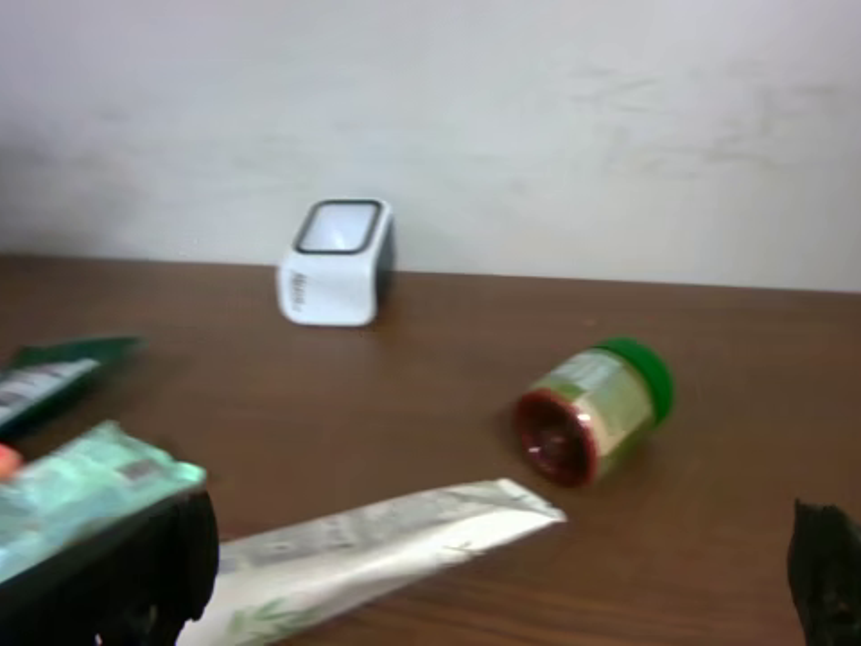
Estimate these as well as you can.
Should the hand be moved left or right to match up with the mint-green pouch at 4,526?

Left.

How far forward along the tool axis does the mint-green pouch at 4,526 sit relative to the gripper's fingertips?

14.9 centimetres.

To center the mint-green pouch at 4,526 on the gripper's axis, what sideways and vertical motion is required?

24.6 centimetres left and 14.5 centimetres down.

